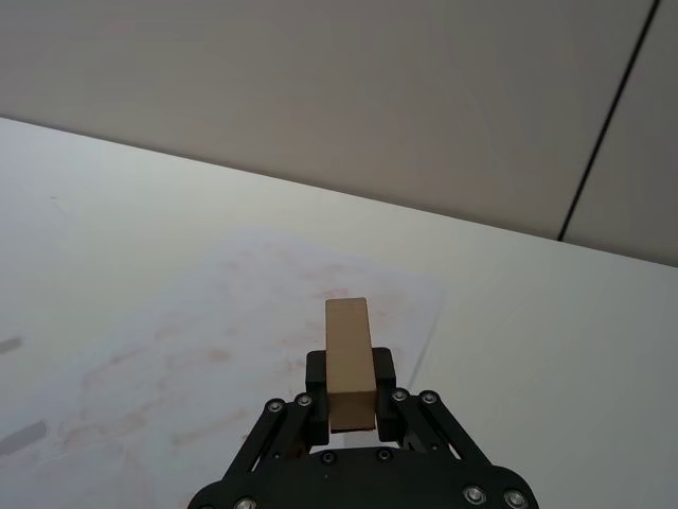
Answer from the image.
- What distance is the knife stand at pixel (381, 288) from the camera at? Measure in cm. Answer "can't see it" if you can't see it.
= can't see it
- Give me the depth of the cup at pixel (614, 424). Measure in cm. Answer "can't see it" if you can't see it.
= can't see it
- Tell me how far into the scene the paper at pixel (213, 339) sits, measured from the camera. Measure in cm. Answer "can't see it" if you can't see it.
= 29.7
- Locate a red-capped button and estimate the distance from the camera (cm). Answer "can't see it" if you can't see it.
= can't see it
